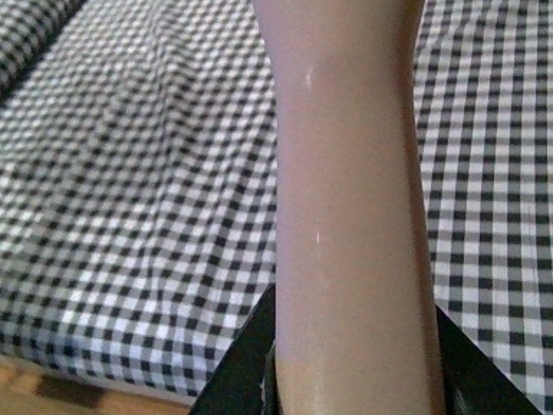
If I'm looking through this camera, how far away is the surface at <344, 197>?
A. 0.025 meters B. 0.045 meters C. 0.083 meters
C
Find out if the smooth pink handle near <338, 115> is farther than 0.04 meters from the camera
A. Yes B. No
A
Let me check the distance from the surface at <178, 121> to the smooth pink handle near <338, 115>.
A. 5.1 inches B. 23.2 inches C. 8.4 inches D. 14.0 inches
B
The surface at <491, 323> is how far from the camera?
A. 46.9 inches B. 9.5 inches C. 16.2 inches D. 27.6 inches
C
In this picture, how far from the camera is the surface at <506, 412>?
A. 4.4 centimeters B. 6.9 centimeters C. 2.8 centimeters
B
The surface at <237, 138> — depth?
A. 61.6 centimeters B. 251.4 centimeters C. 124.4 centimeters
A
